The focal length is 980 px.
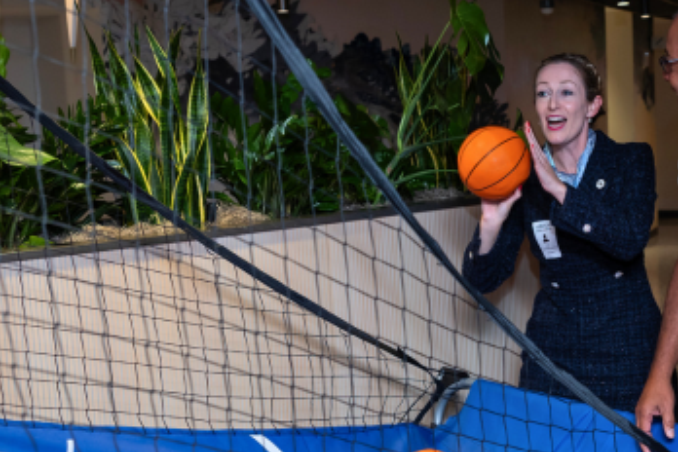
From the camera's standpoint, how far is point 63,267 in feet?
6.81

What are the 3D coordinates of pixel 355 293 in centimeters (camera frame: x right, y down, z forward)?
(4, 17, 248)

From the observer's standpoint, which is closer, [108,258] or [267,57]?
[108,258]

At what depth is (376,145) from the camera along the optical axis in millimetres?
2892

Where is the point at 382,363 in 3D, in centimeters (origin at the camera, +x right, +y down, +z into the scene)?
(11, 36, 253)

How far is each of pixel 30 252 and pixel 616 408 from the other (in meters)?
1.32

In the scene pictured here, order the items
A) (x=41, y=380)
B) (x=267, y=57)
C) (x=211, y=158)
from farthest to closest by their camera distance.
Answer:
(x=267, y=57) > (x=211, y=158) > (x=41, y=380)

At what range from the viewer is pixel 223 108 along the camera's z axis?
2.75m

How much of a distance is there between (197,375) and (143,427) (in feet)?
0.69

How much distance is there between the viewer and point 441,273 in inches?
105

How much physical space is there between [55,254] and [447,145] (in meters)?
1.28

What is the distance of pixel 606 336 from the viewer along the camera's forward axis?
2.19 m

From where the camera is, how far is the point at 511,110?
4.43 meters

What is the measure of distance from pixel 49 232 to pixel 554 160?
3.87 feet

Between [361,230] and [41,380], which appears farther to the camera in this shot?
[361,230]

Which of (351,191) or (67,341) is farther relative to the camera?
(351,191)

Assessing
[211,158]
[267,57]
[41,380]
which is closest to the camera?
[41,380]

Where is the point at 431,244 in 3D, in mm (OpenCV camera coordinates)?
(155, 31, 1631)

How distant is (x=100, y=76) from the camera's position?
2.49 m

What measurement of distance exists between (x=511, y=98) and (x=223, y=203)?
235 centimetres

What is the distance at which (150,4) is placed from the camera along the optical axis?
164 inches

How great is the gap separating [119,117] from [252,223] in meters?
0.41

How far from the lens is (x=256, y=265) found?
2317 mm
